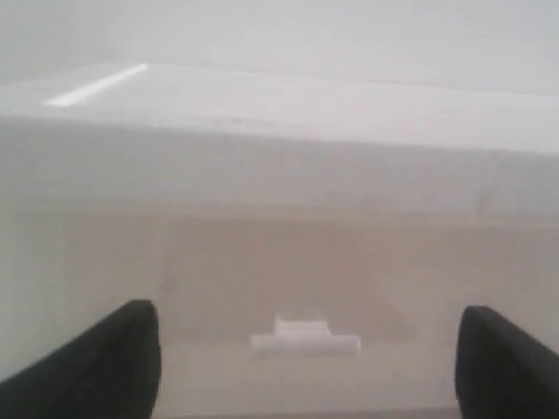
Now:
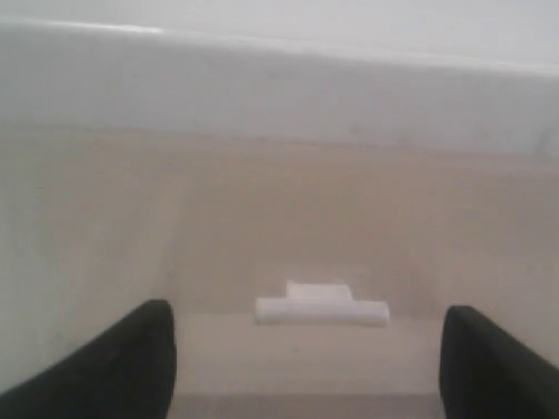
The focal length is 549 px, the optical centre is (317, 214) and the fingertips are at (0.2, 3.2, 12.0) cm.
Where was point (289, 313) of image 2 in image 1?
[278, 347]
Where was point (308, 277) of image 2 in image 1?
[293, 316]
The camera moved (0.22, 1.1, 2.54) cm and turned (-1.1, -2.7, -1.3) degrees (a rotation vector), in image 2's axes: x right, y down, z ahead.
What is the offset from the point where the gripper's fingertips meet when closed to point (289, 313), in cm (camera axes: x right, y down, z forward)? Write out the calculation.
Same point in image 1: (278, 347)
Lens distortion: small
With the camera's turn undone = (278, 347) rotated by (1.1, 2.7, 1.3) degrees = (301, 335)
Shift in y = 335 − 313 = 22 px
Pixels from centre = 335 − 214 = 121 px
Depth = (focal length × move down − pixels from centre × move ahead) ÷ shift = (549 × 1.1 − 121 × 2.54) ÷ 22 = (603.9 − 307.34) ÷ 22 = 296.56 ÷ 22 = 13.5 cm
Right of the camera = (x − centre x) × depth ÷ focal length = (289 − 317) × 13.5 ÷ 549 = -0.7 cm
Down from the camera = (y − centre y) × depth ÷ focal length = (313 − 214) × 13.5 ÷ 549 = 2.4 cm
Offset = (right, down, depth) − fingertips = (-0.7, 2.4, 13.5) − (0.2, 3.2, 12.0) = (-0.9, -0.8, 1.5) cm
Would the fingertips close on that exact spot? no
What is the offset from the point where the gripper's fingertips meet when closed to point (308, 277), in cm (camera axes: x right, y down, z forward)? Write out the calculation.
Same point in image 1: (293, 316)
Lens distortion: small
With the camera's turn undone = (293, 316) rotated by (1.1, 2.7, 1.3) degrees = (317, 305)
Shift in y = 305 − 277 = 28 px
Pixels from centre = 305 − 214 = 91 px
Depth = (focal length × move down − pixels from centre × move ahead) ÷ shift = (549 × 1.1 − 91 × 2.54) ÷ 28 = (603.9 − 231.14) ÷ 28 = 372.76 ÷ 28 = 13.3 cm
Right of the camera = (x − centre x) × depth ÷ focal length = (308 − 317) × 13.3 ÷ 549 = -0.2 cm
Down from the camera = (y − centre y) × depth ÷ focal length = (277 − 214) × 13.3 ÷ 549 = 1.5 cm
Offset = (right, down, depth) − fingertips = (-0.2, 1.5, 13.3) − (0.2, 3.2, 12.0) = (-0.4, -1.7, 1.3) cm
Would the fingertips close on that exact spot? no
